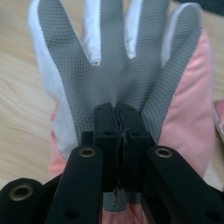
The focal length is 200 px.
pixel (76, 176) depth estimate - 60 mm
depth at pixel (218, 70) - 276 mm
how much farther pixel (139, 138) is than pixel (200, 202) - 26 mm
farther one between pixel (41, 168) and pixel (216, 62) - Pixel (216, 62)
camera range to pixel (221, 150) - 225 mm
